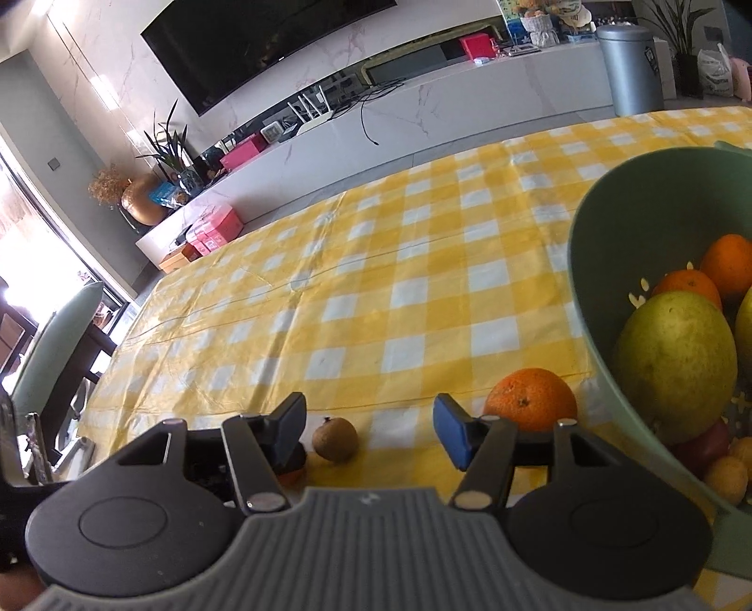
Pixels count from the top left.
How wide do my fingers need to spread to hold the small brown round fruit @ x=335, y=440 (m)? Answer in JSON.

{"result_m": 0.025}

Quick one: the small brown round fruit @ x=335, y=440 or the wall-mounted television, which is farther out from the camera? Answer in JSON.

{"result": "wall-mounted television"}

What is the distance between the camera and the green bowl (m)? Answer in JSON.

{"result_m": 0.140}

